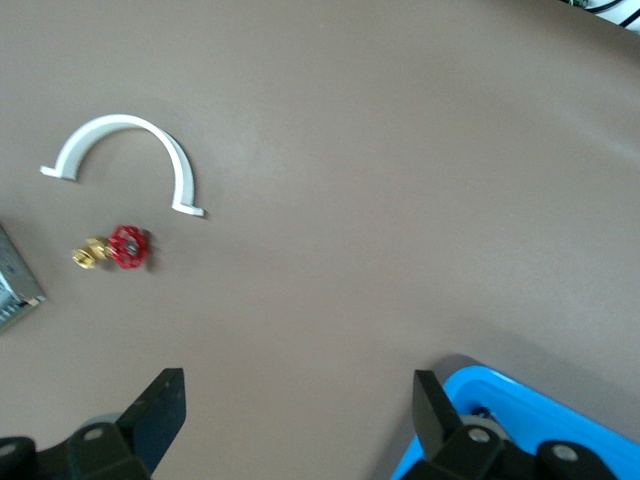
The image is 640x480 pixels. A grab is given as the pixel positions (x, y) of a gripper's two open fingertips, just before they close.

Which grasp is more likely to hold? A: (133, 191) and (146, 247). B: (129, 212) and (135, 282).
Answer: B

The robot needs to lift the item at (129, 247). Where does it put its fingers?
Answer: [[131, 278], [137, 215]]

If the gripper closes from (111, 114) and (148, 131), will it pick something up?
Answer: No

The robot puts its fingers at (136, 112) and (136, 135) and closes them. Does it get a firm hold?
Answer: Yes

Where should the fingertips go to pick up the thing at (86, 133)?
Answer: [[139, 137], [145, 112]]

